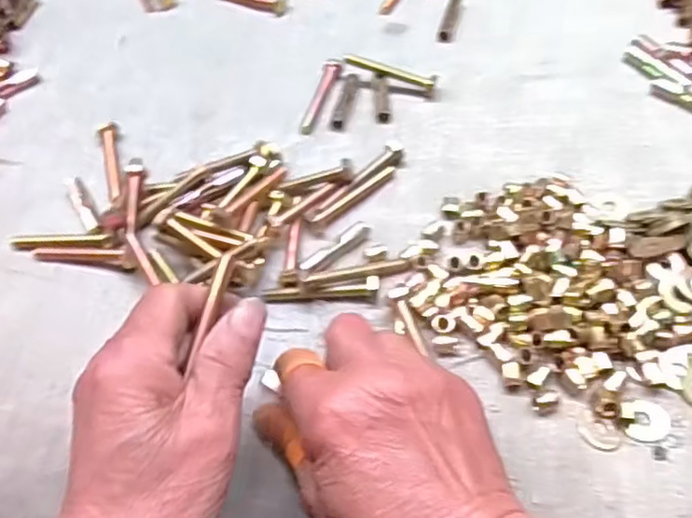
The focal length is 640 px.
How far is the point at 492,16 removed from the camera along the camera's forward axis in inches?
18.87

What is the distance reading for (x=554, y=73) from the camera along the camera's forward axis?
0.441 metres

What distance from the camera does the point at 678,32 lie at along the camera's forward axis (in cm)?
45.3

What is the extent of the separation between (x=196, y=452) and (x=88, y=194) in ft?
0.756

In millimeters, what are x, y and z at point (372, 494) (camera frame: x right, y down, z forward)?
(10, 89, 241)

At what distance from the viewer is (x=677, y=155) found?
39.6 cm

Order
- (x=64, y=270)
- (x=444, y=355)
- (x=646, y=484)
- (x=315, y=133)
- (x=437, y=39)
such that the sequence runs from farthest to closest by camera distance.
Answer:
(x=437, y=39)
(x=315, y=133)
(x=64, y=270)
(x=444, y=355)
(x=646, y=484)

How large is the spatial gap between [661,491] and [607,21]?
0.330 m

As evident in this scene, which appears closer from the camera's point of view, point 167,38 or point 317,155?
point 317,155

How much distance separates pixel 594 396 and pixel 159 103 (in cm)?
34.2

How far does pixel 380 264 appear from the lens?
14.35 inches

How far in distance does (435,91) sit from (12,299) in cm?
29.7

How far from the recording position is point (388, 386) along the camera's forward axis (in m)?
0.253

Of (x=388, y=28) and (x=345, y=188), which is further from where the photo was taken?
(x=388, y=28)

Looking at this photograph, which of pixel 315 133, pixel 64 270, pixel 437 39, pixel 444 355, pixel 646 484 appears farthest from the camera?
pixel 437 39

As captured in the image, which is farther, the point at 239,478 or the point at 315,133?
the point at 315,133

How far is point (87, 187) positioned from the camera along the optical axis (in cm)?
40.7

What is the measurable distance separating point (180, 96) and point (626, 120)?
30.6cm

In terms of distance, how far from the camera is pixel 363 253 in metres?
0.370

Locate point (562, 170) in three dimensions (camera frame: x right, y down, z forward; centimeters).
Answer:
(13.6, -5.6, 40.1)

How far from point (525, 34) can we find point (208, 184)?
0.255 metres

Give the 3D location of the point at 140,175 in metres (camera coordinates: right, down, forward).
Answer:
(-0.126, -0.051, 0.392)

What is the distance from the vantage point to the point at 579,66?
44.2cm
